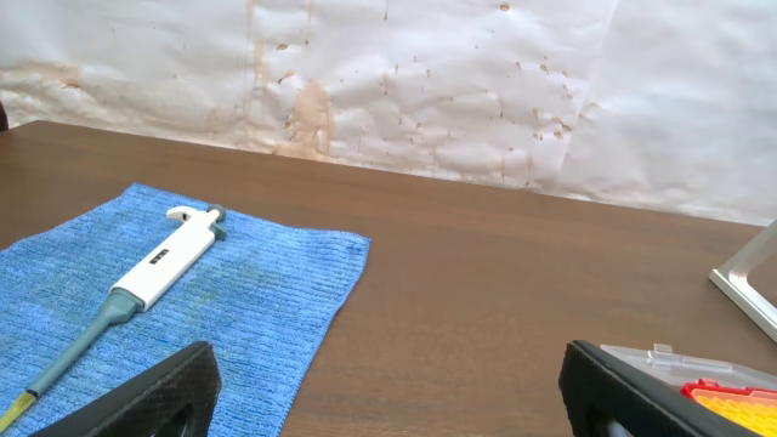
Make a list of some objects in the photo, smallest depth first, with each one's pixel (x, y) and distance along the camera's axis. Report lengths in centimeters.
- white and gray pipette: [140, 288], 31.0 cm
- blue cloth towel: [266, 298], 34.3 cm
- silver metal frame: [732, 278], 44.5 cm

